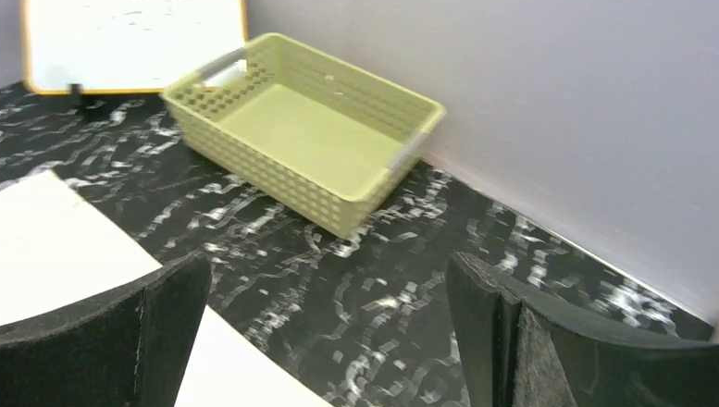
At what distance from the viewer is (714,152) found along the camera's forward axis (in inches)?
14.87

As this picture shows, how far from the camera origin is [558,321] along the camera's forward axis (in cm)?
8.0

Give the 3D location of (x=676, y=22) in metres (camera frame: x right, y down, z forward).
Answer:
(0.268, -0.153, 0.347)

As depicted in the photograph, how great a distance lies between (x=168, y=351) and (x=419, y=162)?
486 millimetres

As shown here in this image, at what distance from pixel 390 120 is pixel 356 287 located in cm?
25.2

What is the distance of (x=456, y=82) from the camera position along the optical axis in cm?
50.6

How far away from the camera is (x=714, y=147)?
1.233 ft

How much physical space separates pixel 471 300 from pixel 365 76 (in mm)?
479

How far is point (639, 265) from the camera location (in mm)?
474

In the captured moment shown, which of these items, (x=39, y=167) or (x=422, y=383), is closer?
(x=422, y=383)

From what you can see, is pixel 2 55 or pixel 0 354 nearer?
pixel 0 354

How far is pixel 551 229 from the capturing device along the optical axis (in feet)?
1.67

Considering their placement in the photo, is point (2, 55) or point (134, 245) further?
point (2, 55)

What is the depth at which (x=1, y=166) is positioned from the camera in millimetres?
490

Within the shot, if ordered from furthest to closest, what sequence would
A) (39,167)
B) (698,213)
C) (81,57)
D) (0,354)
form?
(81,57), (39,167), (698,213), (0,354)

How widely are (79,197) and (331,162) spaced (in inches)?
12.29

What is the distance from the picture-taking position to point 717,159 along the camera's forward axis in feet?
1.25

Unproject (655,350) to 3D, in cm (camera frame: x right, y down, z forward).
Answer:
(3.8, 1.9, 5.2)

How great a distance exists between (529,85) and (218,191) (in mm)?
385

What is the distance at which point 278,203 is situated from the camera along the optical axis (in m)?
0.49

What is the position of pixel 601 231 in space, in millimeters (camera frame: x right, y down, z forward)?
(290, 34, 486)

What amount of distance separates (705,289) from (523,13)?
36.3 centimetres

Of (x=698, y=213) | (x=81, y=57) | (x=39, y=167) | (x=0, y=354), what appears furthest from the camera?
(x=81, y=57)
